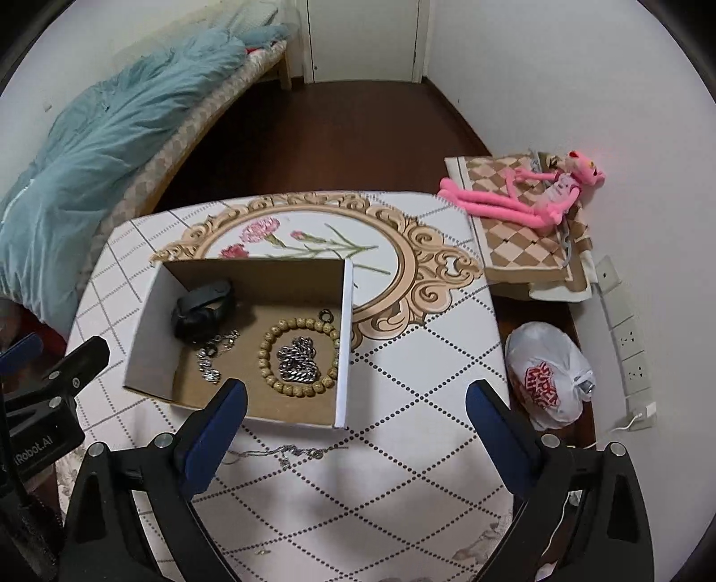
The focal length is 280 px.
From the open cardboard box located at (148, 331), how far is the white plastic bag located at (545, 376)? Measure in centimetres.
66.3 cm or so.
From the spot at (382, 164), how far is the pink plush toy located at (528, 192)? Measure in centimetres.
63.4 cm or so.
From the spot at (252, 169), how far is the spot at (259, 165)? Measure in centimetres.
3.9 cm or so.
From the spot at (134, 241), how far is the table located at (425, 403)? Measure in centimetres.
44.3 cm or so.
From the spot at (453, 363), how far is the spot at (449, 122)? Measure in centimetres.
162.0 cm or so.
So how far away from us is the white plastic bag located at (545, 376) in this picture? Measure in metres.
Approximately 0.475 m.
